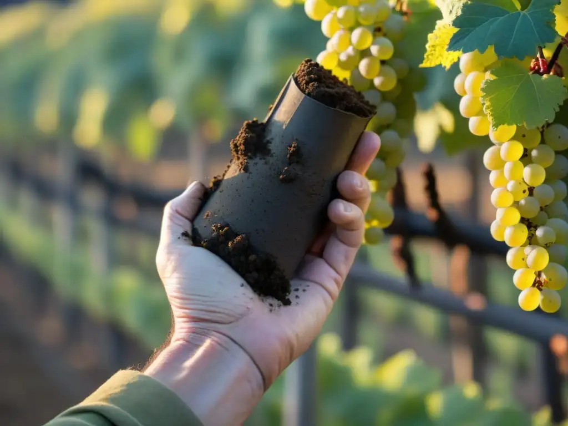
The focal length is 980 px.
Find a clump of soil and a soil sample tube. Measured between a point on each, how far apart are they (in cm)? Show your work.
Clump of soil: pixel (246, 262), depth ≈ 57.8 cm
Soil sample tube: pixel (283, 179), depth ≈ 57.5 cm
Difference across the image ≈ 5.4 cm
Depth difference = 57.8 - 57.5 = 0.3 cm
Straight-line distance = √(difference across the image² + depth difference²) = √(5.4² + 0.3²) = 5.4 cm
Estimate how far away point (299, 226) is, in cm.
58.3
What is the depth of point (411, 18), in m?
0.63
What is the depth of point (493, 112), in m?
0.50
